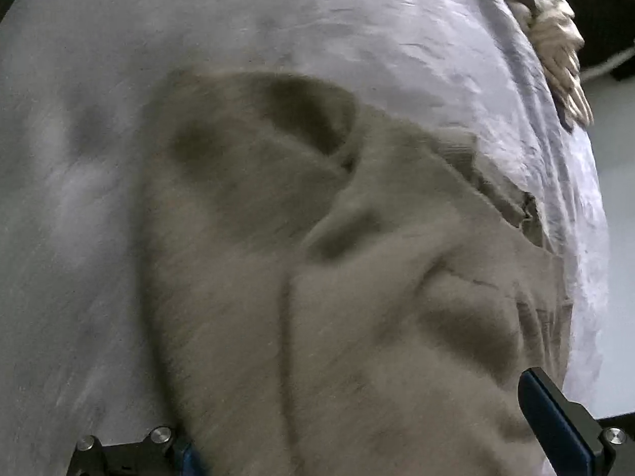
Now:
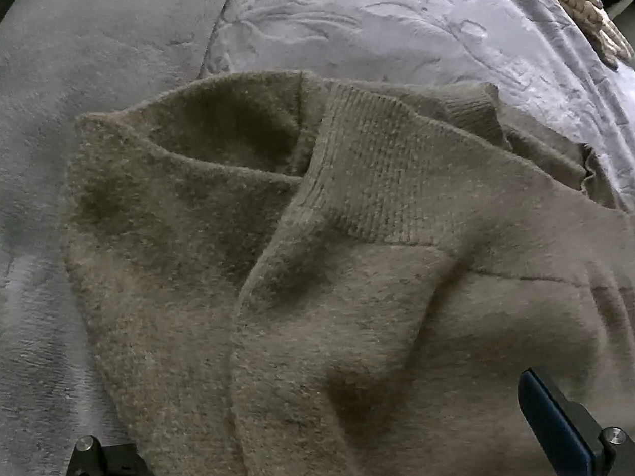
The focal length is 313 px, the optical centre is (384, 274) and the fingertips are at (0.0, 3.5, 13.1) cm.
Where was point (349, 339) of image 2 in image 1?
[365, 299]
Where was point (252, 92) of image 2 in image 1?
[318, 96]
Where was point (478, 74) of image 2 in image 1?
[465, 123]
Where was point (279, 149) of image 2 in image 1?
[332, 147]
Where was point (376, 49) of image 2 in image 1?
[402, 85]
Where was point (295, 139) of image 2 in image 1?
[343, 142]
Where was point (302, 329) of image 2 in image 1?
[336, 285]
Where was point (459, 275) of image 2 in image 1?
[436, 269]
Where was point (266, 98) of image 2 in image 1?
[326, 104]
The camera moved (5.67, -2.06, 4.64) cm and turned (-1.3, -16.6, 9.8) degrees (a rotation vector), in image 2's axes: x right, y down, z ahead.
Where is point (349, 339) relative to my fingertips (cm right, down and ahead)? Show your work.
Match in image 1: (365, 299)
Lens distortion: small
Corrected for the turn = (365, 299) rotated by (1.3, 16.6, -9.8) degrees = (461, 287)
Disparity in x = 461 - 349 = 112 px
Pixels from centre = 461 - 384 = 77 px
Depth = (focal length · move right - pixels from centre · move ahead) / disparity = (313 · 5.67 - 77 · 4.64) / 112 = (1774.71 - 357.28) / 112 = 1417.43 / 112 = 12.7 cm
Right of the camera = (x - centre x) · depth / focal length = (349 - 384) · 12.7 / 313 = -1.4 cm
Down from the camera = (y - centre y) · depth / focal length = (339 - 274) · 12.7 / 313 = 2.6 cm
Offset = (right, down, depth) - fingertips = (-1.4, 2.6, 12.7) - (0.0, 3.5, 13.1) = (-1.4, -0.9, -0.4) cm
Is that point where the fingertips would close? yes
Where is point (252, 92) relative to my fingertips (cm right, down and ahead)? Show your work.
Match in image 1: (318, 96)
Lens distortion: too large to triangulate
Estimated depth ≈ 11.8 cm
Right of the camera ≈ -6.1 cm
Down from the camera ≈ -8.5 cm
Offset = (right, down, depth) - fingertips = (-6.1, -8.5, 11.8) - (0.0, 3.5, 13.1) = (-6.1, -12.0, -1.3) cm
Is that point where the fingertips would close? no
